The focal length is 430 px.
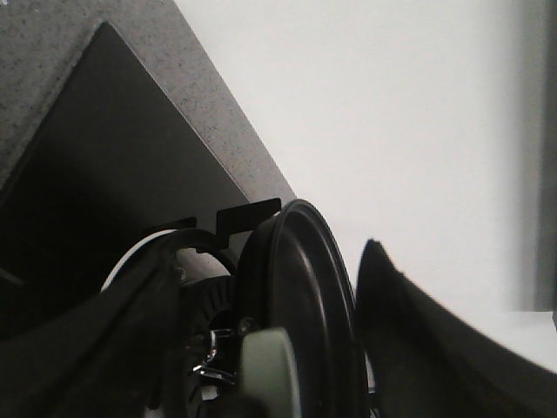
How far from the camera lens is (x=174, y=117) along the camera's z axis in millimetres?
323

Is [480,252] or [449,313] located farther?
[480,252]

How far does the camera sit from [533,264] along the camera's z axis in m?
0.658

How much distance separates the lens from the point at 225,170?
1.250ft

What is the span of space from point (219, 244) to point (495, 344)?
0.234m

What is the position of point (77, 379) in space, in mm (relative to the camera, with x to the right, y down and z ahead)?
(-33, 31, 72)

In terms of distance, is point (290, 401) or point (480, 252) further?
point (480, 252)

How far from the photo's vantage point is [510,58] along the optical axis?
38.2 centimetres

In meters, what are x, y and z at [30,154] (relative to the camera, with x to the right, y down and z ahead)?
(-0.115, -0.016, 0.199)

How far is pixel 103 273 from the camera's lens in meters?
0.222

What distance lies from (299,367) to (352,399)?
5.5 centimetres

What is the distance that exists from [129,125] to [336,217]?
376 mm

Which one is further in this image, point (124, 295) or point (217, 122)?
point (217, 122)

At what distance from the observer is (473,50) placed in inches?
14.86

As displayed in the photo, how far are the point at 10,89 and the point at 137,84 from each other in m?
0.098

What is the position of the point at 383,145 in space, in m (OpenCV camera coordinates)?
(0.117, -0.049, 0.479)

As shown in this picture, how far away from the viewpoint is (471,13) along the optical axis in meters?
0.352

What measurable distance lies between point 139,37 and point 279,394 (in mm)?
275

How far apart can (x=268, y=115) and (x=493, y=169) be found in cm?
27.0

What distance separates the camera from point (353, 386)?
29.6cm

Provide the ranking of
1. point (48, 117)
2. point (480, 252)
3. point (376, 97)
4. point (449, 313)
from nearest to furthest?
point (449, 313) → point (48, 117) → point (376, 97) → point (480, 252)

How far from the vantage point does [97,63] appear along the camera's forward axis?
254 mm

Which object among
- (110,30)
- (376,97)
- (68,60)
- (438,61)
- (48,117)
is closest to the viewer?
(48,117)
